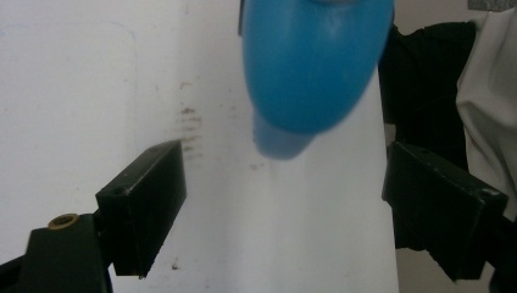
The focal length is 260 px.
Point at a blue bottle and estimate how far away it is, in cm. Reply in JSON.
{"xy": [312, 39], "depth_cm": 7.9}
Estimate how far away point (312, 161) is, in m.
0.314
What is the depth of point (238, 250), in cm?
29.9
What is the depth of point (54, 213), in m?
0.298
